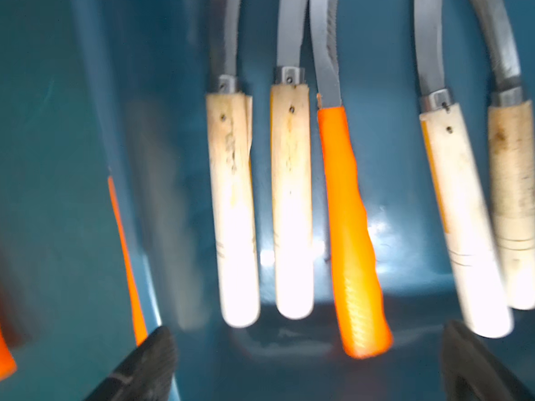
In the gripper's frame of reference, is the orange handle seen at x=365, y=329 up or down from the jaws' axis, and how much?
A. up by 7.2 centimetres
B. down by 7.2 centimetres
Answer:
B. down by 7.2 centimetres
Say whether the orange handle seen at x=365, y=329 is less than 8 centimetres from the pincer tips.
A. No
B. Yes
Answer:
A. No
